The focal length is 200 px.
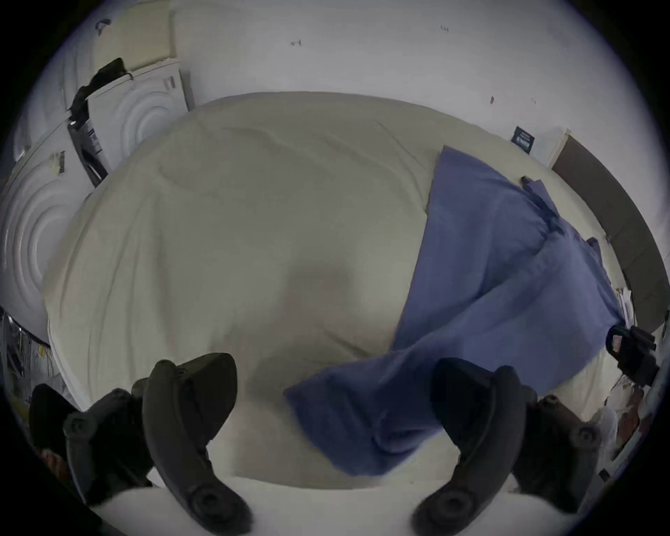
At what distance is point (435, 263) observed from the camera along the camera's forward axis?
0.515 feet

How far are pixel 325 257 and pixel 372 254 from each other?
3.7 cm

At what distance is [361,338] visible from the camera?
0.399 ft

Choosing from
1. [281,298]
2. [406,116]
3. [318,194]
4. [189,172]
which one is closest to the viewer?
[281,298]

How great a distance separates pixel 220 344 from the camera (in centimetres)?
11.2

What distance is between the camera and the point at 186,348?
0.352ft

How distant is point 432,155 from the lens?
0.872ft

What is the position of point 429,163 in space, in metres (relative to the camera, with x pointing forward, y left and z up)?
(0.248, -0.141, 0.158)

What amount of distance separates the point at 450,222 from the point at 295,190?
16.6 cm

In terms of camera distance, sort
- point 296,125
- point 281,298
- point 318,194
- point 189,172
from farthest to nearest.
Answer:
point 296,125
point 189,172
point 318,194
point 281,298

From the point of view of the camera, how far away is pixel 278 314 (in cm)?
12.6

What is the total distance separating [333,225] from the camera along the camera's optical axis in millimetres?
167

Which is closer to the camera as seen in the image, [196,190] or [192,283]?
[192,283]

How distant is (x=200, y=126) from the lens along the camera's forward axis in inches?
14.01

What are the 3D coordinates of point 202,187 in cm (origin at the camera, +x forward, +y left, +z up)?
(19.3, 16.2, 9.9)

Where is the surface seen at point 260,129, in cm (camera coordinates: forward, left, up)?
(29.5, 14.1, 26.3)

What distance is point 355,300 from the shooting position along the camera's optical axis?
134 millimetres

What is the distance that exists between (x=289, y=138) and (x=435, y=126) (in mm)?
418

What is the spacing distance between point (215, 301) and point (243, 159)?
8.03 inches

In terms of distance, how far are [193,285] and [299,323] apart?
0.302 ft

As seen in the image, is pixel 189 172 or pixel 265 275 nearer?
pixel 265 275

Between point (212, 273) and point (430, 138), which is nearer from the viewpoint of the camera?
point (212, 273)

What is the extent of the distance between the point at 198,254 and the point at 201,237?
0.76 inches
